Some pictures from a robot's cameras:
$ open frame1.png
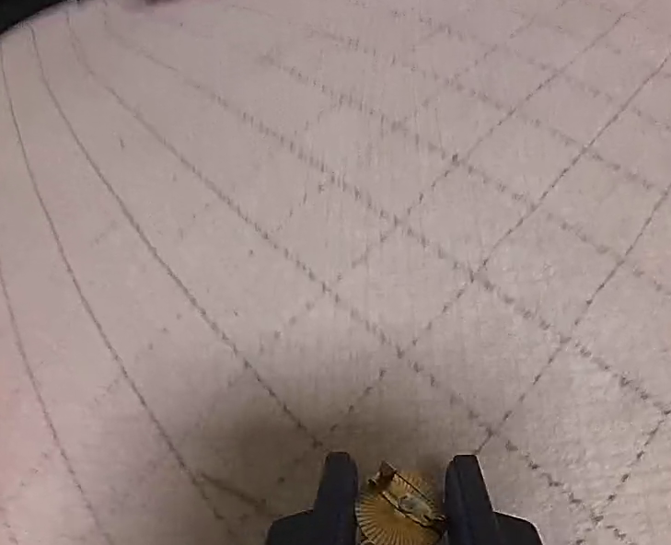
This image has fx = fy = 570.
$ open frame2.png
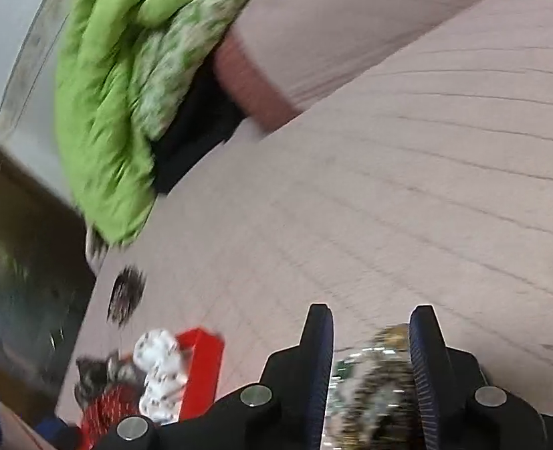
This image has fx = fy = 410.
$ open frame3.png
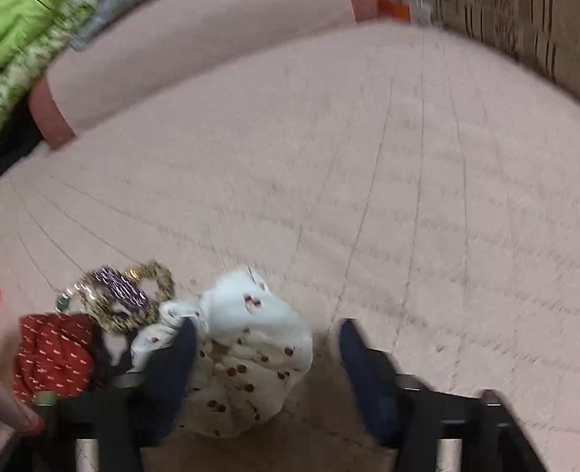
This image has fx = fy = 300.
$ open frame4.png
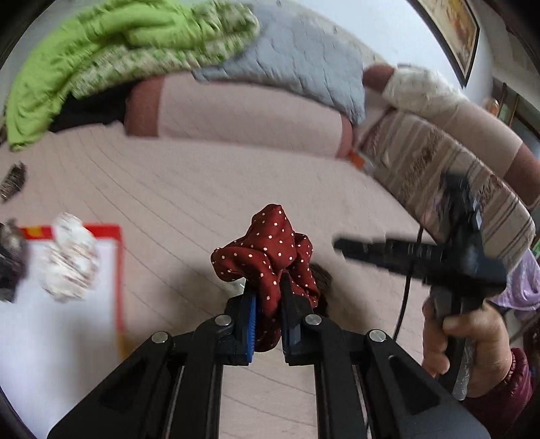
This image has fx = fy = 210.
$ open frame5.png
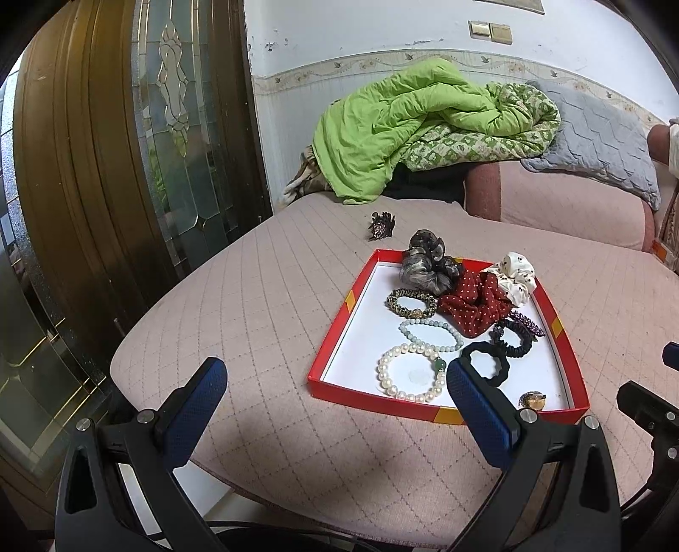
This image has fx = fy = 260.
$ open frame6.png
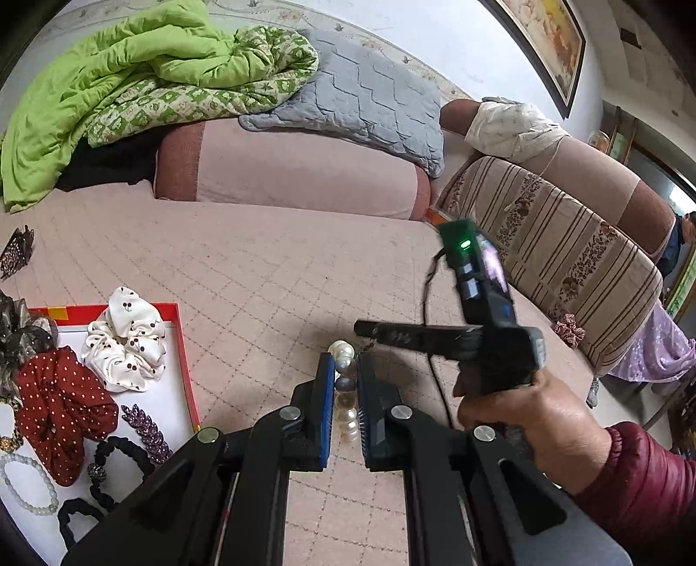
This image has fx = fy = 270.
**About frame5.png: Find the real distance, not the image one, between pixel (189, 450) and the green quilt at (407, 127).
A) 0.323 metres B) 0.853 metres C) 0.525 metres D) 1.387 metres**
B

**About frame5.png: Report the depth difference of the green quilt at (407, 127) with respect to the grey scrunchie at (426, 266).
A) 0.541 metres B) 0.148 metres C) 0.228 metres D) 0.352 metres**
D

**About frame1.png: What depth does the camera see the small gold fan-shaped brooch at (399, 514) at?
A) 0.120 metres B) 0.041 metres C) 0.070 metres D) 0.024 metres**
A

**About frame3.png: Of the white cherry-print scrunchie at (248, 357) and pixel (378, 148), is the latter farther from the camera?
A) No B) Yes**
B

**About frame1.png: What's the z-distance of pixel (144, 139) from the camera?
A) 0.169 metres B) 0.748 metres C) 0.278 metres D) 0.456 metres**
C

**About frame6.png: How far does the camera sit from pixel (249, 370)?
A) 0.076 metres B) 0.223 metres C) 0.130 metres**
B

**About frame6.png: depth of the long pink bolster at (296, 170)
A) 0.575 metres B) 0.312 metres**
A

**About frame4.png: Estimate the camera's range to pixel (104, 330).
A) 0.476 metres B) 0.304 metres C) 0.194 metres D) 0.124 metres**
D

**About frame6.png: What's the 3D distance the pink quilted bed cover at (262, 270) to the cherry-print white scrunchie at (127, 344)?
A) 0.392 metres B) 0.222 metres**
B

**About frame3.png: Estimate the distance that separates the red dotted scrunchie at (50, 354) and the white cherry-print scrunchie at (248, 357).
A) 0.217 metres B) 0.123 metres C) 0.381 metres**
B

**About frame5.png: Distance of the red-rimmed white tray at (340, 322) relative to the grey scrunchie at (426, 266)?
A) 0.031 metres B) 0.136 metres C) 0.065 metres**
B

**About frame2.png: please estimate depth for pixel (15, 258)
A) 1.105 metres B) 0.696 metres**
A

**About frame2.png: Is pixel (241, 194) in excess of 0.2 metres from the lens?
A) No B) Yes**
B

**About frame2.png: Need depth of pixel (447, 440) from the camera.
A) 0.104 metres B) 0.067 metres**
B

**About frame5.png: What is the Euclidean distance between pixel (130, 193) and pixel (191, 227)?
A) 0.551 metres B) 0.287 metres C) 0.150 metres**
B

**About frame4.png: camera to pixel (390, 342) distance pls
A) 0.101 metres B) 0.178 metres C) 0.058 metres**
C

